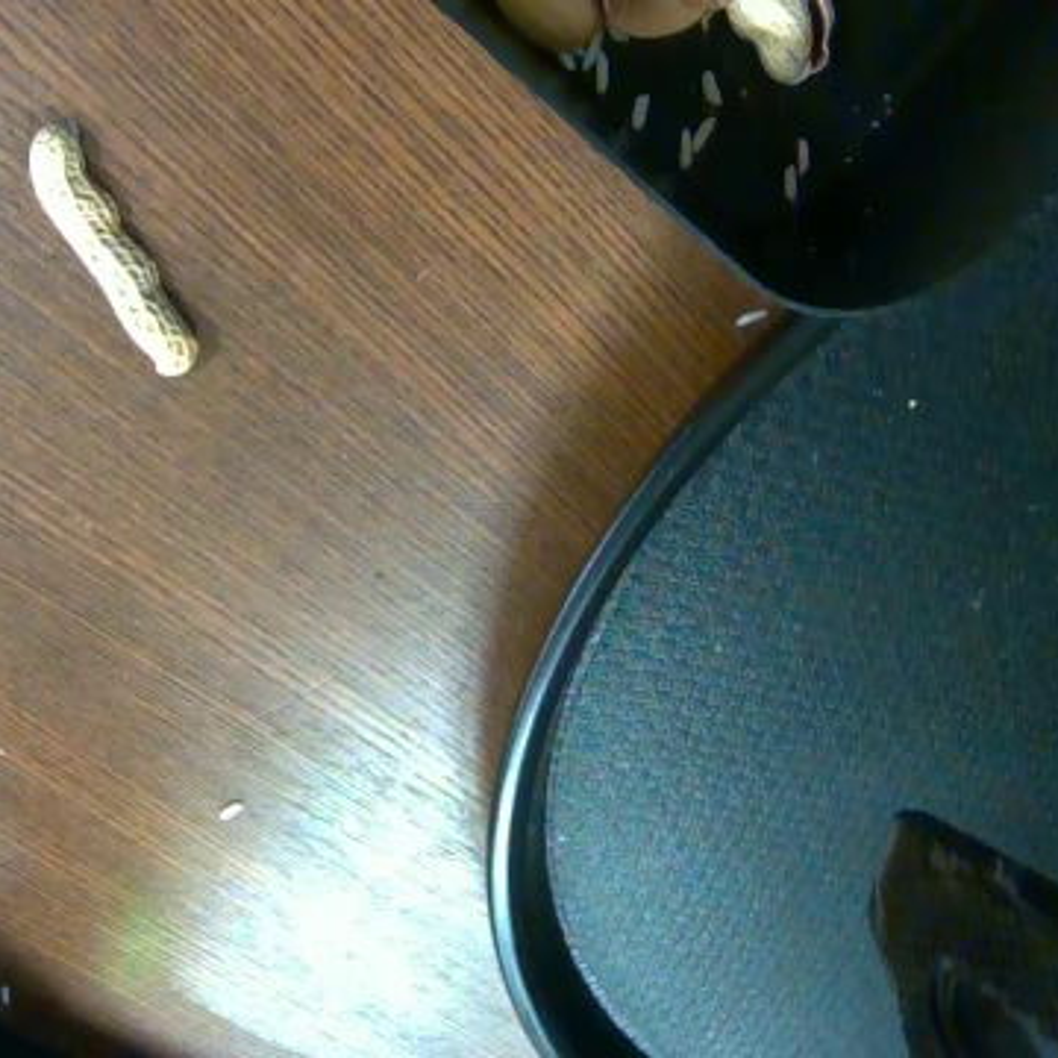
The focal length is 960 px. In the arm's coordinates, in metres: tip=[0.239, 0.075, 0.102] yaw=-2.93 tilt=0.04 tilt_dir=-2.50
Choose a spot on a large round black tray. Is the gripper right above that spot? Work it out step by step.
Large round black tray: pixel (1006, 589)
Spot straight below the gripper: (398, 458)
Offset right in the picture ≈ 0.137 m
Offset up in the picture ≈ -0.030 m
Picture right, in the arm's axes = (cos(yaw), sin(yaw)) = (cos(-2.93), sin(-2.93)) = (-0.978, -0.210)
Picture up, in the arm's axes = (-sin(yaw), cos(yaw)) = (0.210, -0.978)
Move = offset right × picture right + offset up × picture up = 0.137 × (-0.978, -0.210) + (-0.030) × (0.210, -0.978) = (-0.140, 0.001) m
New position = tip + move = (0.239, 0.075) + (-0.140, 0.001) = (0.099, 0.076) m
Distance to move = √((-0.140)² + 0.001²) = 0.140 m
Lined up (within 0.02 m)? 0.140 ≥ 0.02, so no
